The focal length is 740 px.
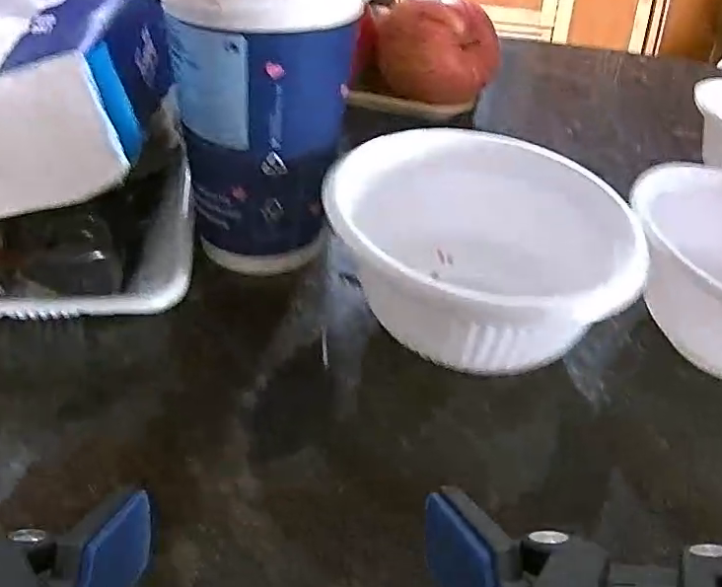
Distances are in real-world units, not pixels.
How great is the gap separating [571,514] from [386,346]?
10.6 centimetres

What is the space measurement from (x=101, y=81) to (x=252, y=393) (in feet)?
0.449

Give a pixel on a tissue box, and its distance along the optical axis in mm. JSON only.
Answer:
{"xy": [31, 130], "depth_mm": 267}

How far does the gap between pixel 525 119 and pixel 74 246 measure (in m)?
0.344

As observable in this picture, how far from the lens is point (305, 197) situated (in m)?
0.322

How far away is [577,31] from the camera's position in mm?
2646

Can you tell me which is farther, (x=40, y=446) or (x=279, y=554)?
(x=40, y=446)

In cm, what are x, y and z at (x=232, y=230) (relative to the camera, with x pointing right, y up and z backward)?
(-5.7, 2.9, -32.6)

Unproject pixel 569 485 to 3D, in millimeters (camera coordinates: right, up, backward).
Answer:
(78, -70, -259)

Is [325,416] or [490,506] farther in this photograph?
[325,416]

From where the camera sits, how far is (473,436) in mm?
275

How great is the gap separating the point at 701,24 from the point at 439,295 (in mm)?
2963

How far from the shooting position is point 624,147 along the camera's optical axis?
49.7cm

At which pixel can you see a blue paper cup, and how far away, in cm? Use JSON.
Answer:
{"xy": [261, 91], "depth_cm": 27.6}

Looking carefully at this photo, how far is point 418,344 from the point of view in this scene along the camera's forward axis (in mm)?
278

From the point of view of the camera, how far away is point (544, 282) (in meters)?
0.326

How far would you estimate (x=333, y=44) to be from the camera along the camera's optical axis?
0.280 m

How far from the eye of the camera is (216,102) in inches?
11.13
